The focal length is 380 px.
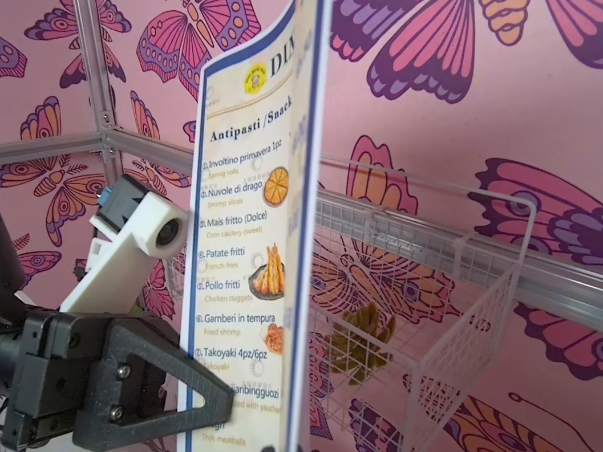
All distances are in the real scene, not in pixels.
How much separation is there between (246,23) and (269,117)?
348 millimetres

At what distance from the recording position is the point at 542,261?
0.979ft

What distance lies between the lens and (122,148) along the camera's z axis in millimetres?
747

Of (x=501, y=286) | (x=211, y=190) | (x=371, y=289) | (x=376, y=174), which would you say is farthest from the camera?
(x=371, y=289)

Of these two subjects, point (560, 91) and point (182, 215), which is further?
point (560, 91)

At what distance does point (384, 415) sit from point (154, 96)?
58.7 centimetres

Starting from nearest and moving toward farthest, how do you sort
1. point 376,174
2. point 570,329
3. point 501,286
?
point 501,286, point 570,329, point 376,174

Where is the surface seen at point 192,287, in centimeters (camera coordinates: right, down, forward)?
(-6.1, 3.2, 21.0)

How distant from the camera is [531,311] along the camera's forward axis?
1.104 feet

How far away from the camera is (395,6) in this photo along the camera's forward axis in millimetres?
358

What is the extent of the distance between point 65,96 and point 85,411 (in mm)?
719

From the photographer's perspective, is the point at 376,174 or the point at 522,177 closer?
the point at 522,177

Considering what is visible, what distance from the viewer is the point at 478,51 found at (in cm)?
32.2

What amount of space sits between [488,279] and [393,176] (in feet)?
0.436

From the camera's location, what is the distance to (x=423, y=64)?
0.354m

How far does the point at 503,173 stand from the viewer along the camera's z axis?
32.8cm

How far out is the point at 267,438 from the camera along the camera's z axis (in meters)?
0.172

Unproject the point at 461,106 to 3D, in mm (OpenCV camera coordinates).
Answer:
(133, -93, 339)

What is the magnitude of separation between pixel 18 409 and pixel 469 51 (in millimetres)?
379

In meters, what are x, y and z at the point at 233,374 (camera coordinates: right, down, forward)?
(-0.034, 0.069, 0.186)

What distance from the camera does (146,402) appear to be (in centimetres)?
21.8

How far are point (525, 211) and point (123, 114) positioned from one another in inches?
27.94

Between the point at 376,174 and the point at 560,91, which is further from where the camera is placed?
the point at 376,174
